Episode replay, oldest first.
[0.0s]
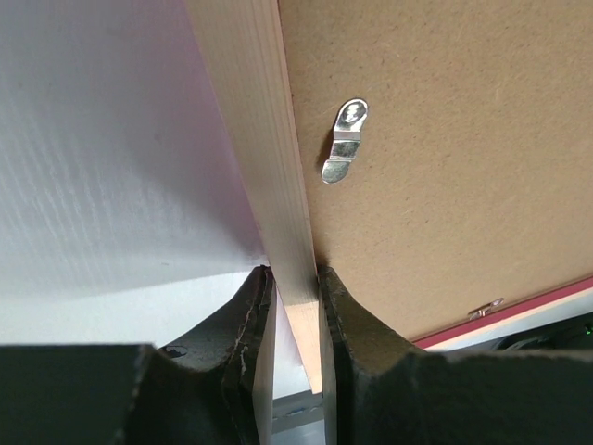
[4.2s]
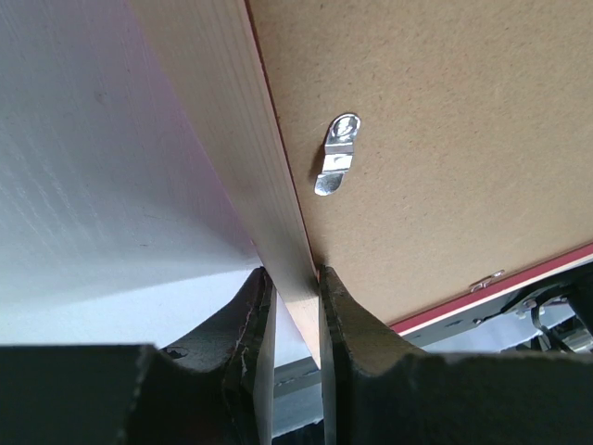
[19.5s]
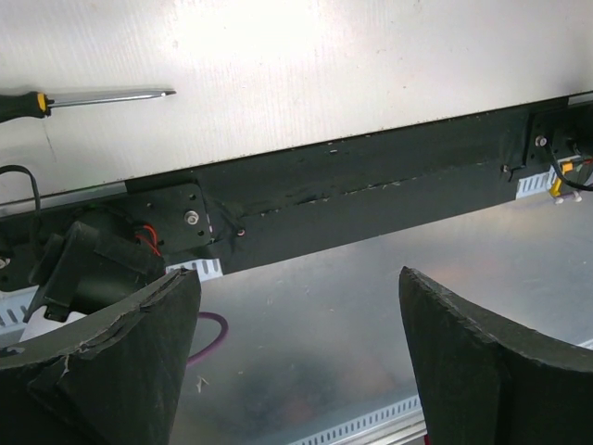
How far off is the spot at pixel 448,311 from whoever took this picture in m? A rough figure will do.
About 0.10 m.

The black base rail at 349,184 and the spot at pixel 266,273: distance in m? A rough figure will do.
About 0.14 m.

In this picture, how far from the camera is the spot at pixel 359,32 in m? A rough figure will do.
About 0.38 m.

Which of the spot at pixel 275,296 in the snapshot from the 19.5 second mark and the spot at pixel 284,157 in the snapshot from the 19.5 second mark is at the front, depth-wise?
The spot at pixel 284,157 in the snapshot from the 19.5 second mark.

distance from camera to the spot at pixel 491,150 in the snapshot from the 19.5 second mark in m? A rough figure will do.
About 0.49 m.

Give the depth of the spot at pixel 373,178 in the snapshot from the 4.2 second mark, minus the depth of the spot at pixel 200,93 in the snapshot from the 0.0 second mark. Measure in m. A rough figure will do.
0.04 m.

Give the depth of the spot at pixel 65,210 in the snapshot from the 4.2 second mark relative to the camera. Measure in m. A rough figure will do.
About 0.10 m.

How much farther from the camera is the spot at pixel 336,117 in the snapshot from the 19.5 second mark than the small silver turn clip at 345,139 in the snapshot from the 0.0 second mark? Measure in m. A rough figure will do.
0.30 m.

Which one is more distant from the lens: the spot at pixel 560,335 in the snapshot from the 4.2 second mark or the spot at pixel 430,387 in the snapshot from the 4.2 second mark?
The spot at pixel 560,335 in the snapshot from the 4.2 second mark.

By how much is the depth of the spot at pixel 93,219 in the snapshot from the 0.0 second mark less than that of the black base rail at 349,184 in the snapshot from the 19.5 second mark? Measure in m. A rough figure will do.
0.33 m.

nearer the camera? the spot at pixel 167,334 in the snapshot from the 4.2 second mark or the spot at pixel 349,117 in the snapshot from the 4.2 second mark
The spot at pixel 349,117 in the snapshot from the 4.2 second mark.

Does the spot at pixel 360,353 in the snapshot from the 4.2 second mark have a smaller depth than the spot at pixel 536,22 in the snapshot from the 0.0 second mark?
Yes.

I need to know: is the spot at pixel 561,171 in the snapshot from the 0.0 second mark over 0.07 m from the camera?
Yes.

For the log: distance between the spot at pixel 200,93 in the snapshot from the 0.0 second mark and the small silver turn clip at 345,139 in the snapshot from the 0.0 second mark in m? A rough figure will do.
About 0.04 m.

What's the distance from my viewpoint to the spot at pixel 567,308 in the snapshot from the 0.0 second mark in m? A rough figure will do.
About 0.37 m.

